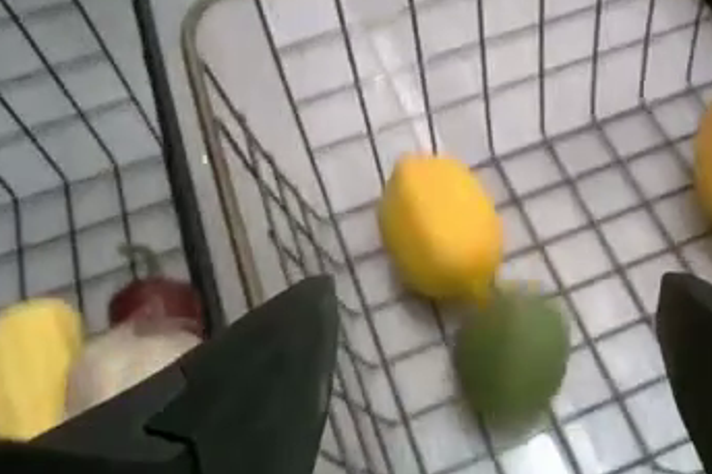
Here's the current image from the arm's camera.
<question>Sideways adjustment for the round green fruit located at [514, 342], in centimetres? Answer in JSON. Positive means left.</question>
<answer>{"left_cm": -2.0}</answer>
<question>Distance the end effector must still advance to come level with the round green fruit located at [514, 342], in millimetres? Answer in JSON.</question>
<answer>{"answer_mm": 121}</answer>
